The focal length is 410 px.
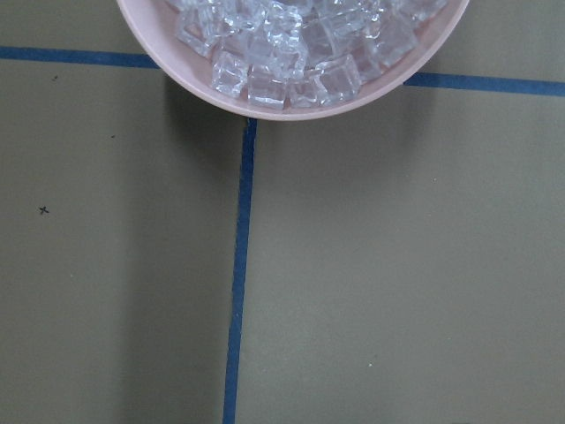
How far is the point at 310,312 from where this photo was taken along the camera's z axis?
340 mm

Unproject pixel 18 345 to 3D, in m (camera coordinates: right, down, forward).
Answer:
(-0.233, 0.119, 0.357)

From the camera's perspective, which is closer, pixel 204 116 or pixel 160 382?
pixel 204 116

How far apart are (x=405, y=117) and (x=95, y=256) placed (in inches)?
10.99

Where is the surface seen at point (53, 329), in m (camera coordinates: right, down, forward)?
(-0.200, 0.104, 0.354)

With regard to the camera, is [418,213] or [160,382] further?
[160,382]

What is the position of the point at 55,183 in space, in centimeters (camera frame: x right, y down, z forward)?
(-19.1, -2.3, 34.1)

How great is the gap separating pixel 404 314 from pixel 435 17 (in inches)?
8.71

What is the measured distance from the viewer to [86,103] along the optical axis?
0.333m

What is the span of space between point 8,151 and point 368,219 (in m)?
0.305

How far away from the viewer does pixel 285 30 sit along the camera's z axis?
25.6cm

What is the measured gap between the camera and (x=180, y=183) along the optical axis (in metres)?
0.335

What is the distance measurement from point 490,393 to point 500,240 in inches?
5.05

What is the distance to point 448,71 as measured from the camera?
0.314 metres

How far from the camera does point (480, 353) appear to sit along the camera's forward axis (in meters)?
0.335

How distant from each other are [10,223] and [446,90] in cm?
37.5

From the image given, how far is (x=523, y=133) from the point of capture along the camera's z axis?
1.035ft

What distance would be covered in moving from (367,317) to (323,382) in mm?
68

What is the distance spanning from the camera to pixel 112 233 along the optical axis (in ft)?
1.124

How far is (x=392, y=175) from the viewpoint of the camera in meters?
0.324
